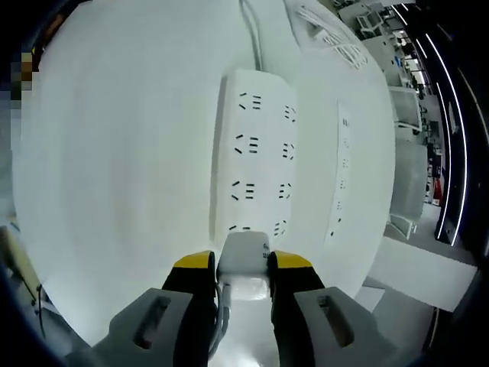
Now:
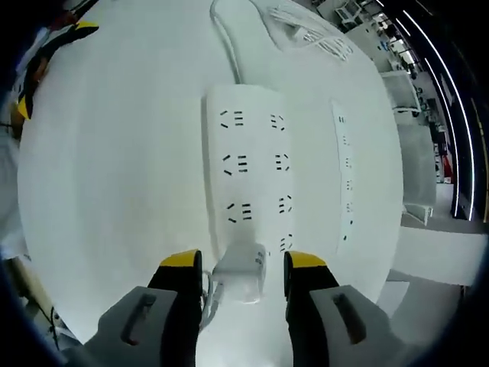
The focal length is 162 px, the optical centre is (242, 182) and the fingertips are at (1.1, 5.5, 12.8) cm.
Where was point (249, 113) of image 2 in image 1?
[266, 100]
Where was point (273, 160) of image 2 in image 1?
[281, 148]
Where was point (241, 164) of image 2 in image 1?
[252, 145]
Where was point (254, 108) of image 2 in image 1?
[272, 96]
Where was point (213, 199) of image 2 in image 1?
[219, 173]
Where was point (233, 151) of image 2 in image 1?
[246, 132]
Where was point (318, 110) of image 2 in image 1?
[326, 109]
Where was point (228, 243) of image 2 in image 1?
[227, 219]
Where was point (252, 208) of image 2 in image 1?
[255, 189]
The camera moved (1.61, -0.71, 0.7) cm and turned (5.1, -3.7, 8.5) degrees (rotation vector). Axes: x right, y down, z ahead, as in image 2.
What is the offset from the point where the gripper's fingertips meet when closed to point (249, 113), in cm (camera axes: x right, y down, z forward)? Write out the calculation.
In image 1: (266, 100)
Lens distortion: small
With the camera's turn undone = (266, 100) rotated by (-5.1, 3.7, -8.5) degrees = (265, 113)
Disparity in x = 265 − 249 = 16 px
Pixels from centre = 265 − 242 = 23 px
Depth = (focal length × move right − pixels from centre × move ahead) / disparity = (162 × 1.61 − 23 × 0.7) / 16 = (260.82 − 16.1) / 16 = 244.72 / 16 = 15.3 cm
Right of the camera ≈ 0.7 cm
Down from the camera ≈ -7.0 cm
From the fingertips = (right, down, depth) − fingertips = (0.7, -7.0, 15.3) − (1.1, 5.5, 12.8) = (-0.4, -12.5, 2.5) cm
Between the fingers? no
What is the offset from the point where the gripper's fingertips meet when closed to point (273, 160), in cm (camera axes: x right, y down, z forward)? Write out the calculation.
In image 1: (281, 148)
Lens distortion: small
With the camera's turn undone = (281, 148) rotated by (-5.1, 3.7, -8.5) degrees = (287, 156)
Disparity in x = 287 − 273 = 14 px
Pixels from centre = 287 − 242 = 45 px
Depth = (focal length × move right − pixels from centre × move ahead) / disparity = (162 × 1.61 − 45 × 0.7) / 14 = (260.82 − 31.5) / 14 = 229.32 / 14 = 16.4 cm
Right of the camera = (x − centre x) × depth / focal length = (273 − 242) × 16.4 / 162 = 3.1 cm
Down from the camera = (y − centre y) × depth / focal length = (160 − 182) × 16.4 / 162 = -2.2 cm
From the fingertips = (right, down, depth) − fingertips = (3.1, -2.2, 16.4) − (1.1, 5.5, 12.8) = (2.0, -7.7, 3.6) cm
Between the fingers? no
